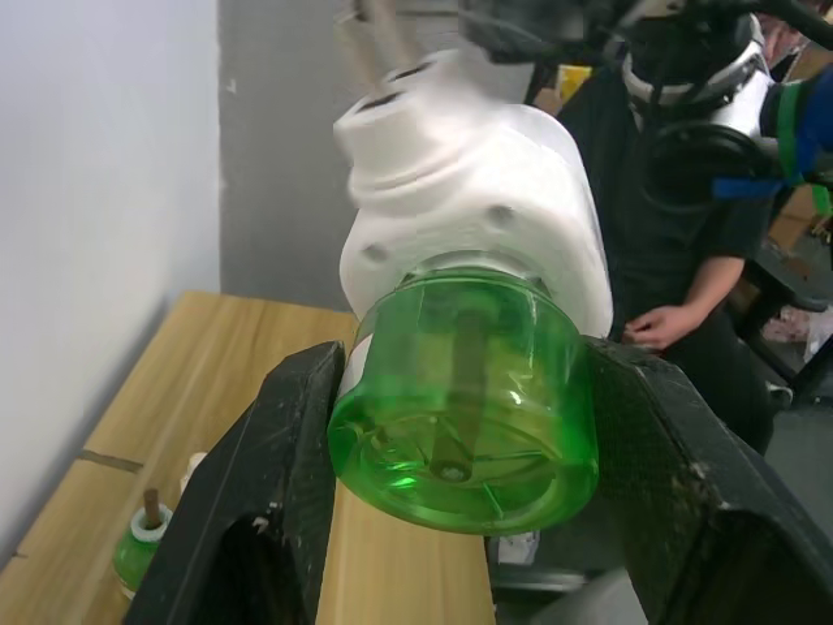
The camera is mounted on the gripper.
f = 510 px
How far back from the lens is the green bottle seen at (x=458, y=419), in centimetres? ~8 centimetres
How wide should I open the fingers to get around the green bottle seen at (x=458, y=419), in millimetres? ~41 millimetres
